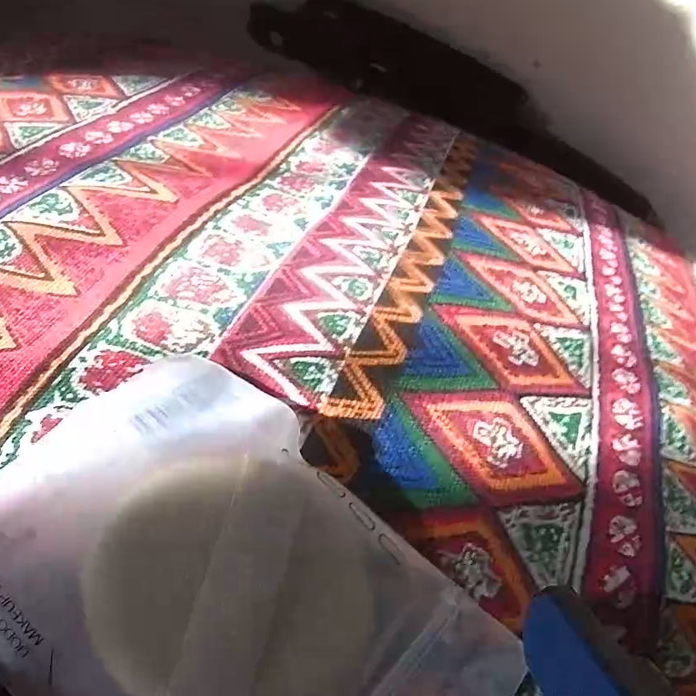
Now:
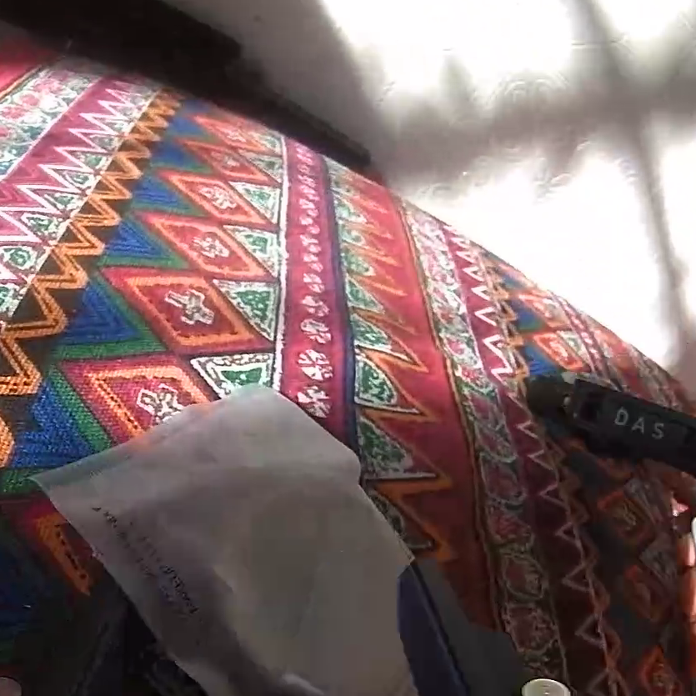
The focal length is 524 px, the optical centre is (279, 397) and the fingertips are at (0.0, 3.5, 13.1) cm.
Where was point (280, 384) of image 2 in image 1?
[598, 430]
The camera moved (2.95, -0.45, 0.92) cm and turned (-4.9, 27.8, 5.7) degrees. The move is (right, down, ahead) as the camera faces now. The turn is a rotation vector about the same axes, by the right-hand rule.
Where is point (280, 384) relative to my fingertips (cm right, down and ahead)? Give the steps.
Same point in image 1: (598, 430)
Lens distortion: too large to triangulate
Depth: about 16.5 cm
Right of the camera = (x - centre x) * depth / focal length = (280 - 279) * 16.5 / 524 = 0.0 cm
Down from the camera = (y - centre y) * depth / focal length = (384 - 397) * 16.5 / 524 = -0.4 cm
Offset = (right, down, depth) - fingertips = (0.0, -0.4, 16.5) - (0.0, 3.5, 13.1) = (0.0, -3.9, 3.4) cm
Between the fingers? no
